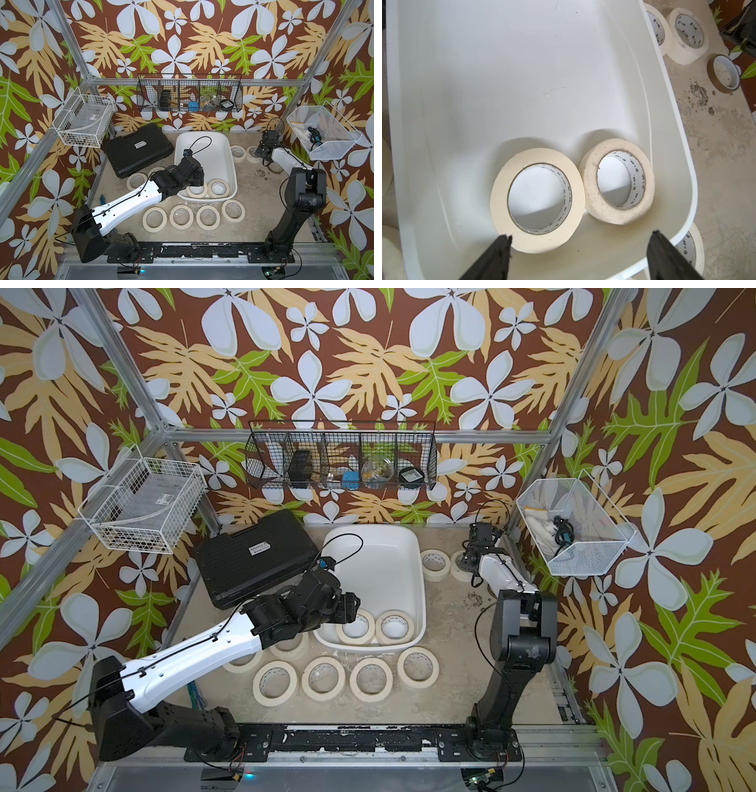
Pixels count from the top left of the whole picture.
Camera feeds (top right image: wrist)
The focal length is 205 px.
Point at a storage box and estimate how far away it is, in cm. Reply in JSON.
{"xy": [515, 47], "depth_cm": 33.2}
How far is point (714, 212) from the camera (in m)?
0.393
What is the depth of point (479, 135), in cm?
28.1
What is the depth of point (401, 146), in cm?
17.5
